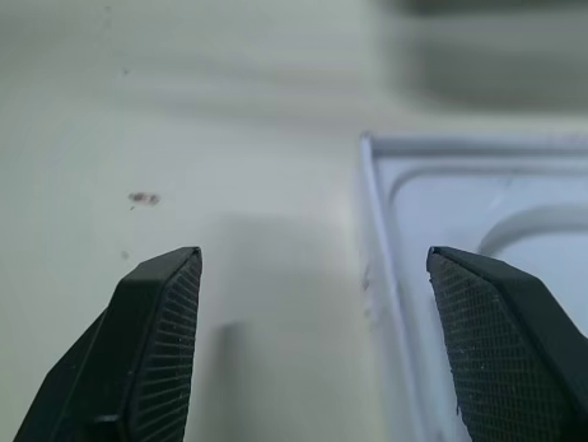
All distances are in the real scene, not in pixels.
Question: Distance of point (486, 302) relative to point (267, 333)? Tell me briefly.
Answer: Around 5.4cm.

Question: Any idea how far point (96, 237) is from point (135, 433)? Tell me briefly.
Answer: approx 7.8cm

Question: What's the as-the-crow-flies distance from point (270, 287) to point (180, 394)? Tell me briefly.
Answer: Roughly 4.4cm.

